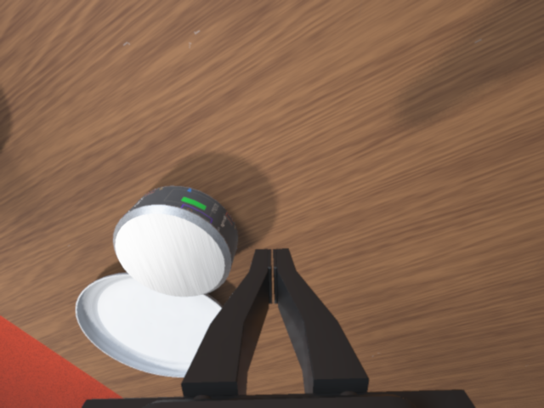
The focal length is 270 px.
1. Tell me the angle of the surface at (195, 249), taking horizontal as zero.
around 0 deg
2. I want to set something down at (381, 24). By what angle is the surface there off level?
around 0 deg
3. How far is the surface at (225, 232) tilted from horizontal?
around 89 deg
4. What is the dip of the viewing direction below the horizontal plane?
around 59 deg
